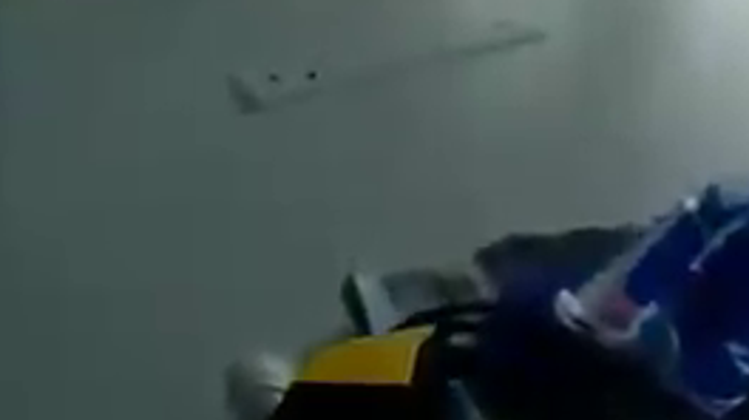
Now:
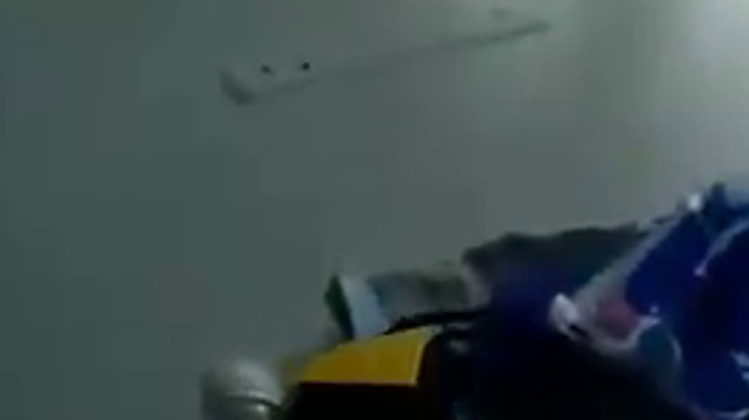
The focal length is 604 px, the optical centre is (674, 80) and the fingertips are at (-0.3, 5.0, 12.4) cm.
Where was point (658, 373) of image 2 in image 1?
[657, 363]
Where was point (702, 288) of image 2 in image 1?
[697, 282]
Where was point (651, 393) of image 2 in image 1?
[651, 382]
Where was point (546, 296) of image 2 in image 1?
[550, 292]
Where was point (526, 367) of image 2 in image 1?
[533, 358]
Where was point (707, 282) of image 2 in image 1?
[702, 277]
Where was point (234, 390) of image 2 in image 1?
[259, 380]
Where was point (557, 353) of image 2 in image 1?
[563, 344]
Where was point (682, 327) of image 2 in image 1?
[679, 319]
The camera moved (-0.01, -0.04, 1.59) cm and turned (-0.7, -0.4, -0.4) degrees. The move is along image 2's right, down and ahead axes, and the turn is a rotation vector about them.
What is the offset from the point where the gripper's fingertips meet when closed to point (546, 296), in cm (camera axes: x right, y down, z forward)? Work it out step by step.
Same point in image 1: (550, 292)
Lens distortion: large, but it has little effect on this depth
Without the rotation = (550, 292) rotated by (0.7, 0.4, 0.4) degrees = (553, 283)
Parallax in y = 283 - 296 = -13 px
Pixels from centre = 283 - 80 = 203 px
Depth = (focal length * move down - pixels from centre * move ahead) / parallax = (604 * (-0.04) - 203 * 1.59) / (-13) = (-24.16 - 322.77) / (-13) = -346.93 / (-13) = 26.7 cm
Right of the camera ~ -6.0 cm
Down from the camera ~ 10.2 cm
Offset = (right, down, depth) - fingertips = (-6.0, 10.2, 26.7) - (-0.3, 5.0, 12.4) = (-5.7, 5.2, 14.3) cm
Between the fingers? no
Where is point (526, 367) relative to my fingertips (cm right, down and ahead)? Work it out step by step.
Same point in image 1: (533, 358)
Lens distortion: too large to triangulate
Estimated depth ~ 23.1 cm
Right of the camera ~ -6.3 cm
Down from the camera ~ 12.2 cm
Offset = (right, down, depth) - fingertips = (-6.3, 12.2, 23.1) - (-0.3, 5.0, 12.4) = (-6.0, 7.2, 10.7) cm
Between the fingers? no
